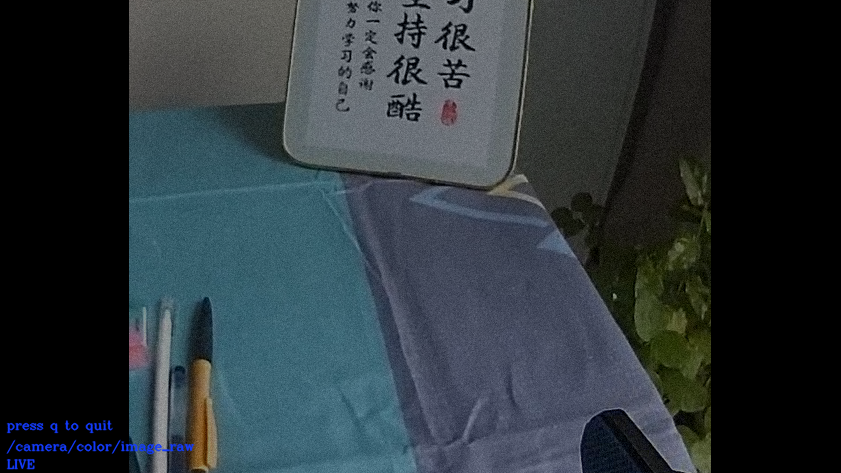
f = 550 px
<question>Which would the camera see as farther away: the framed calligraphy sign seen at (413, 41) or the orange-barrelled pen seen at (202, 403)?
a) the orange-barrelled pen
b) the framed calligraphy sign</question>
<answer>b</answer>
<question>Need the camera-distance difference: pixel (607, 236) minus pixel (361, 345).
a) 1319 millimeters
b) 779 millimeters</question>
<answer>b</answer>
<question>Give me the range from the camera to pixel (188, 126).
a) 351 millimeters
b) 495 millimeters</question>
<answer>b</answer>
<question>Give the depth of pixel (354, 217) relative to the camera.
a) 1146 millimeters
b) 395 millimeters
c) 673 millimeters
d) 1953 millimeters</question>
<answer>b</answer>
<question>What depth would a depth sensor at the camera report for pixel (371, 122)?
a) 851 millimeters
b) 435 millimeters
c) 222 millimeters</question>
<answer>b</answer>
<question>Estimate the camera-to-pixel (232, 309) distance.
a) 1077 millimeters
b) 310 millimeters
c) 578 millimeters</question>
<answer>b</answer>
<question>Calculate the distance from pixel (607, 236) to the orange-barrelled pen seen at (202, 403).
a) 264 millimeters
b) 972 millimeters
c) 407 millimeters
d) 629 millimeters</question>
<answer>b</answer>
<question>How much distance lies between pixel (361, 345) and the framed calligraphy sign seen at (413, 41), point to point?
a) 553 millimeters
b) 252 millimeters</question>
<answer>b</answer>
